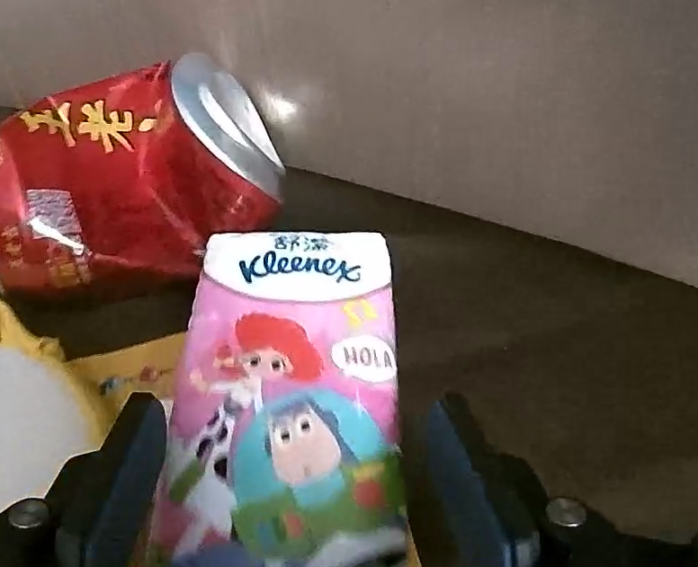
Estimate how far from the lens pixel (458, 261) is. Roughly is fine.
18 centimeters
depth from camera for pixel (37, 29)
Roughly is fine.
22 centimeters
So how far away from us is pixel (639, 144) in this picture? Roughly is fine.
15 centimeters
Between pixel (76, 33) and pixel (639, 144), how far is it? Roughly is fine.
23 centimeters
